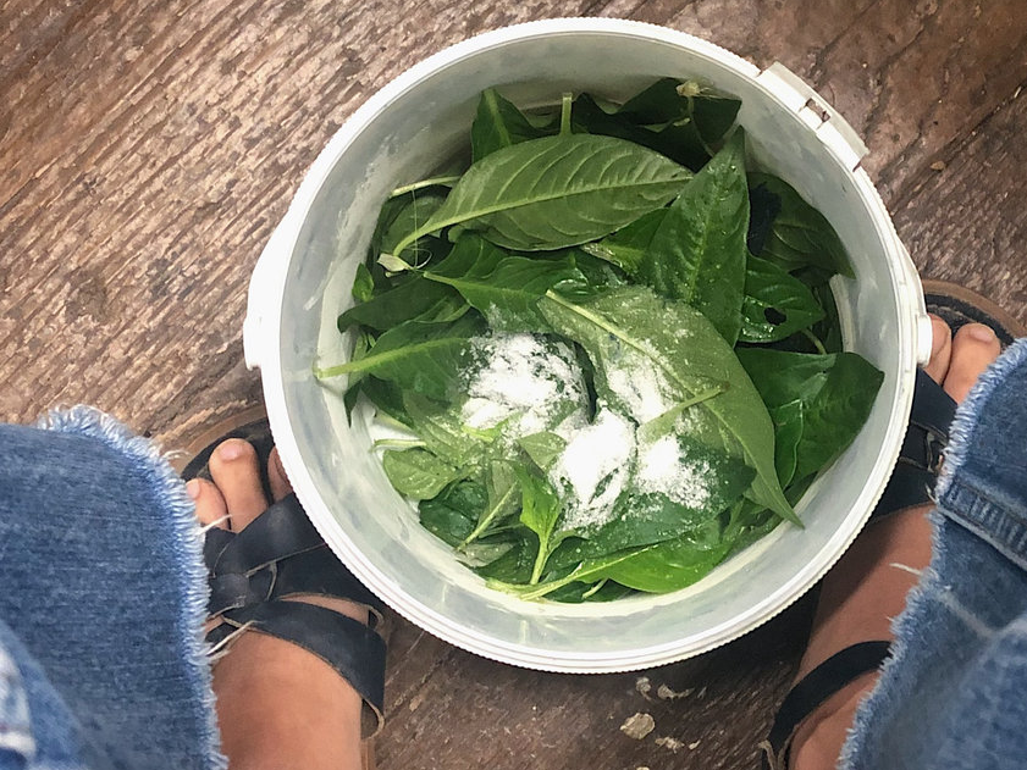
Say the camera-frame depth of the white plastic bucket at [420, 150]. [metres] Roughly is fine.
Approximately 0.51 metres

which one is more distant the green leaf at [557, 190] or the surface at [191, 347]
The surface at [191, 347]

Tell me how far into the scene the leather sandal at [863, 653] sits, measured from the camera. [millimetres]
Approximately 565 millimetres

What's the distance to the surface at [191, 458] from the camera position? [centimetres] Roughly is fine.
Approximately 59 centimetres

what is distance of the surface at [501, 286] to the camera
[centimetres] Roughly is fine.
Approximately 51 centimetres

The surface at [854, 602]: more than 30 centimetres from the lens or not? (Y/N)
Y

